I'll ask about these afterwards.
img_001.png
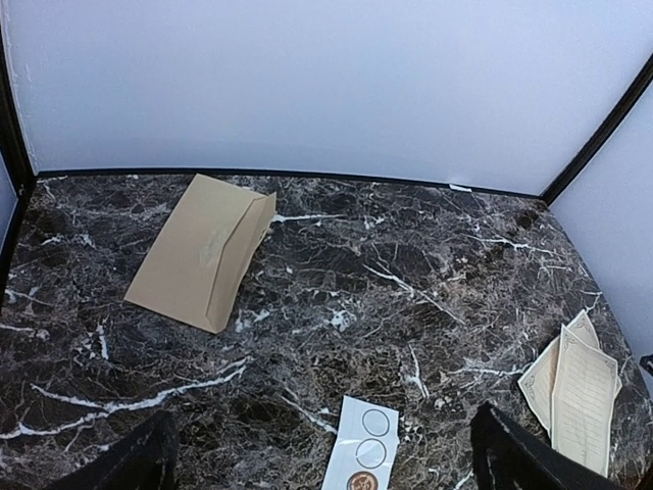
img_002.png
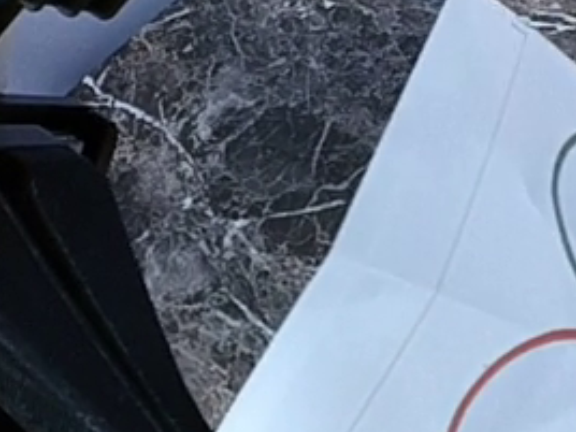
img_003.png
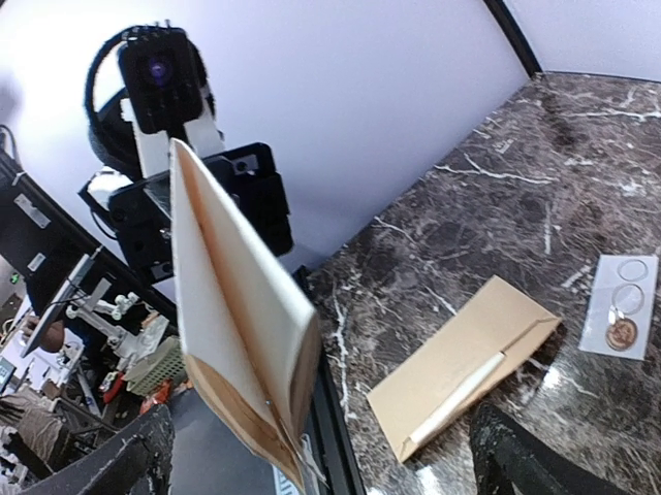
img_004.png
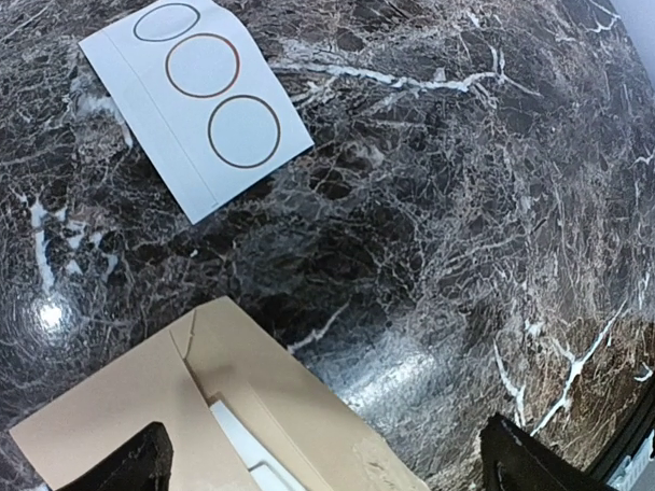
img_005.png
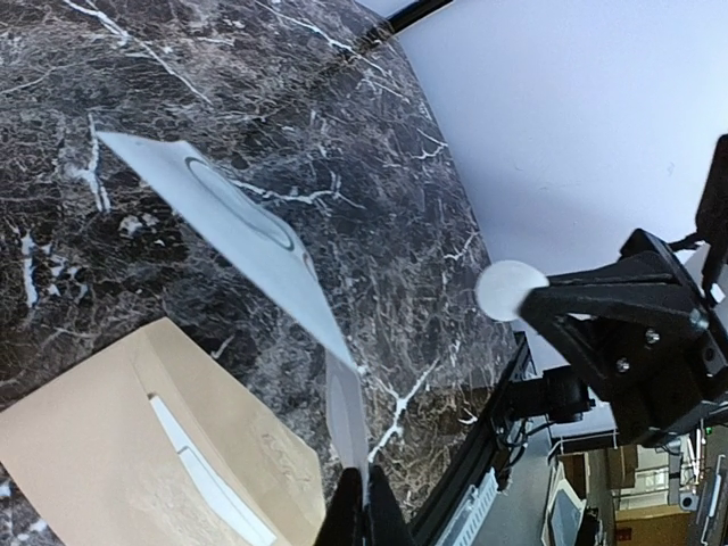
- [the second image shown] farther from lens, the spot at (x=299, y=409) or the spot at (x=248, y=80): The spot at (x=248, y=80).
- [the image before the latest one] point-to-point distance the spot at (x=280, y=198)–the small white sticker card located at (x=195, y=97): 58 mm.
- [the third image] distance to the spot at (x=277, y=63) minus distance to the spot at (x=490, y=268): 182 mm.
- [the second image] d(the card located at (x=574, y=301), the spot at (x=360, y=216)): 31 mm.
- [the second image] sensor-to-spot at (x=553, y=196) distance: 92 mm.
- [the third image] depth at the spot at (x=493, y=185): 511 mm.
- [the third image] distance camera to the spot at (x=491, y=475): 78 mm.
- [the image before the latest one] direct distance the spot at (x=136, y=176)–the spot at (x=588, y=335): 311 mm.
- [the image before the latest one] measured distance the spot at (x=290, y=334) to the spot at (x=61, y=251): 105 mm.
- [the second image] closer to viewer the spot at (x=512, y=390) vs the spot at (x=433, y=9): The spot at (x=512, y=390).
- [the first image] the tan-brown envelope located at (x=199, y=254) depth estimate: 397 mm.
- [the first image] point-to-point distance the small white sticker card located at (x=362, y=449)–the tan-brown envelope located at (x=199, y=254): 282 mm.
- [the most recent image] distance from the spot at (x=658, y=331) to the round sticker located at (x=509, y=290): 72 mm.
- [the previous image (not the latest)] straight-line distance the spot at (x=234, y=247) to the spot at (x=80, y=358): 82 mm.
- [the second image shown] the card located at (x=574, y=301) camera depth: 88 mm.
